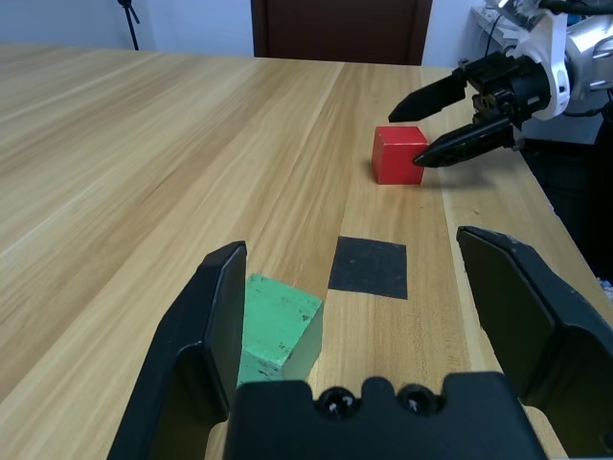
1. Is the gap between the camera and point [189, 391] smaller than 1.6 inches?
No.
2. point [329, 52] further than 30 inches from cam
Yes.
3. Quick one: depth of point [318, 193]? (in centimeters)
32.8
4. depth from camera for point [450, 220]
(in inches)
11.8
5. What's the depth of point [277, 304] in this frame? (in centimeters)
17.3
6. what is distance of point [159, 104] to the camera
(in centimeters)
49.5
